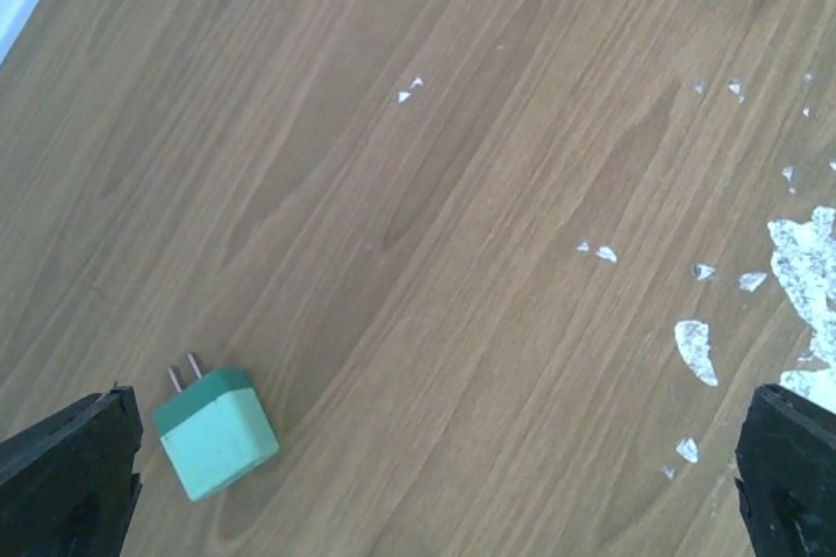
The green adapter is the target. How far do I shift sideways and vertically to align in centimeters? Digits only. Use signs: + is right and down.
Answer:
(-9.6, +14.2)
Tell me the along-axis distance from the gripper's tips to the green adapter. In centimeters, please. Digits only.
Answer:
14.0
